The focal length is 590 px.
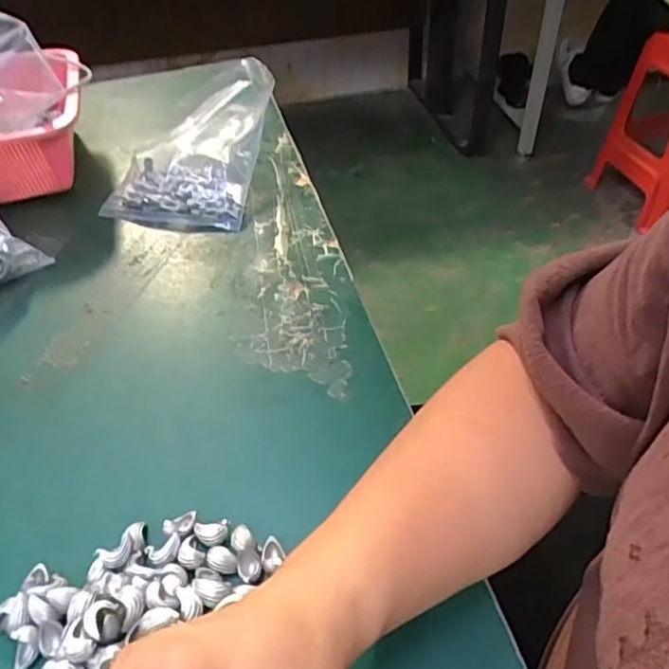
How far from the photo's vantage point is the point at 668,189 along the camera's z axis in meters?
1.731

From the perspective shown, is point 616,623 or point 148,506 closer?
point 616,623

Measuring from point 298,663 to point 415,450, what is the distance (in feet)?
0.406

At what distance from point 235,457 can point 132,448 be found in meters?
0.069

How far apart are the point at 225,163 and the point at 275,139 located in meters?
0.077

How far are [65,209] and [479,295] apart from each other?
117.0 centimetres

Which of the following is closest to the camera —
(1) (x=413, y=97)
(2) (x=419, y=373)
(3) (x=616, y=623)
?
(3) (x=616, y=623)

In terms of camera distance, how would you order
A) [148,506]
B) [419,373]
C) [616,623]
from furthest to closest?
[419,373] → [148,506] → [616,623]

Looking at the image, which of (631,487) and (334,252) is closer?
(631,487)

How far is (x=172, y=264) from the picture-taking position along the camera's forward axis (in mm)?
505

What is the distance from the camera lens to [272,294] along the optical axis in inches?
18.61

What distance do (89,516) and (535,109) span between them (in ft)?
7.840

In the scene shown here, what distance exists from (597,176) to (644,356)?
189.9cm

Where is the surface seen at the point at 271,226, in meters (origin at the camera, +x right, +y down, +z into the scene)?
(-0.057, -0.096, 0.531)

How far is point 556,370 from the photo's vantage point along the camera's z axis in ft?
0.918

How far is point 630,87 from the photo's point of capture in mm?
1986

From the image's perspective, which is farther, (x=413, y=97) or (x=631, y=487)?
(x=413, y=97)

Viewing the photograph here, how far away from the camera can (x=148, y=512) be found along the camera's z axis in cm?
35.0

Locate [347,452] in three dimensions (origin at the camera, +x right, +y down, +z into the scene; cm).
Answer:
(0.8, 7.3, 36.5)

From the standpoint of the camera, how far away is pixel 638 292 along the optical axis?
0.813 ft

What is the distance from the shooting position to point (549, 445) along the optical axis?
11.65 inches

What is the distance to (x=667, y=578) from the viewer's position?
205 mm

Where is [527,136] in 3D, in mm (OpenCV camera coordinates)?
(704, -721, 2162)
